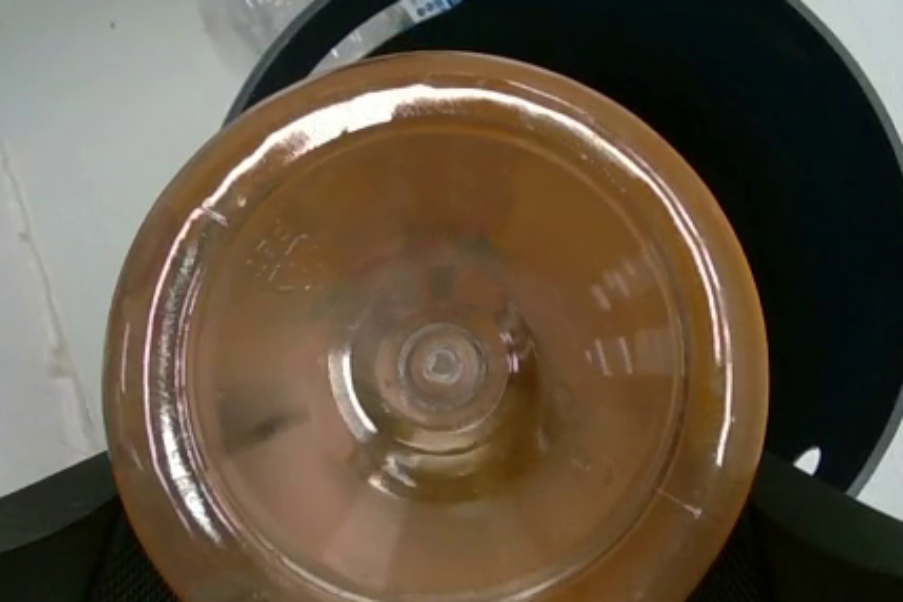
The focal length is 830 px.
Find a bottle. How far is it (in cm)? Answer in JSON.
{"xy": [436, 367], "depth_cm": 9.2}
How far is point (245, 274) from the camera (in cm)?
8.4
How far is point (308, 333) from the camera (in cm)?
8.9
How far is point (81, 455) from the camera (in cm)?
44.2
